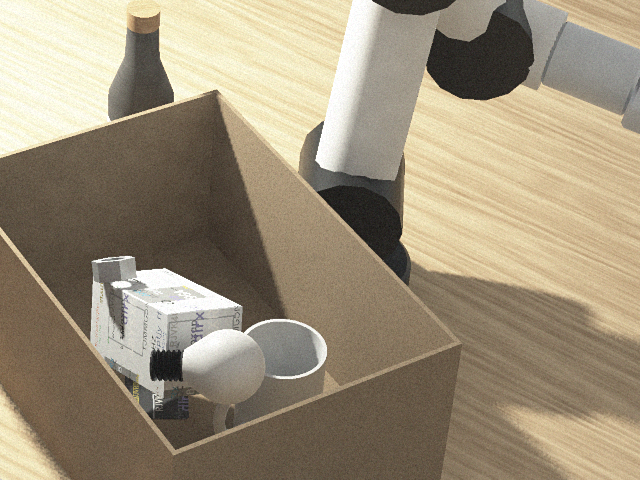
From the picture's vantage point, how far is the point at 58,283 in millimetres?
1955

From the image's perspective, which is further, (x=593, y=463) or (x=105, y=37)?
(x=105, y=37)

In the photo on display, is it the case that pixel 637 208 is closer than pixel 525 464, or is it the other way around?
pixel 525 464

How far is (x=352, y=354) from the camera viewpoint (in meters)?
1.85

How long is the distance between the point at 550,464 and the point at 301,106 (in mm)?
540

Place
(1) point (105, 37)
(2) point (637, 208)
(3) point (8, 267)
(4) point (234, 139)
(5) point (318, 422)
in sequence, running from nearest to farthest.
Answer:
(5) point (318, 422), (3) point (8, 267), (4) point (234, 139), (2) point (637, 208), (1) point (105, 37)

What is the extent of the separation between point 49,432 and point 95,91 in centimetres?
51.3

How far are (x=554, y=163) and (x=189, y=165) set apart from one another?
0.41m

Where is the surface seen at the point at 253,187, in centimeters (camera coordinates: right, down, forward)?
(-5.9, -4.7, 191.4)

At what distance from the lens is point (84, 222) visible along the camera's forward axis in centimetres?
192.8

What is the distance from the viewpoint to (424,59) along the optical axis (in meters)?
1.81

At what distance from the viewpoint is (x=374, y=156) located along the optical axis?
6.079ft

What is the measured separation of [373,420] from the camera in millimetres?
1685

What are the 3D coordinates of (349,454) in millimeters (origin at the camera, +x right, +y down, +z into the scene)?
(23, 169, 1694)

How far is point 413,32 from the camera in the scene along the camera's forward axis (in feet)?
5.82

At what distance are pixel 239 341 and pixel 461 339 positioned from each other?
0.33m

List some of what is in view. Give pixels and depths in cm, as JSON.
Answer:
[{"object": "box", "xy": [155, 323], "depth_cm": 172.1}, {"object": "bulb", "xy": [214, 366], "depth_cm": 166.7}]

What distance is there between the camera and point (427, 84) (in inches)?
88.71
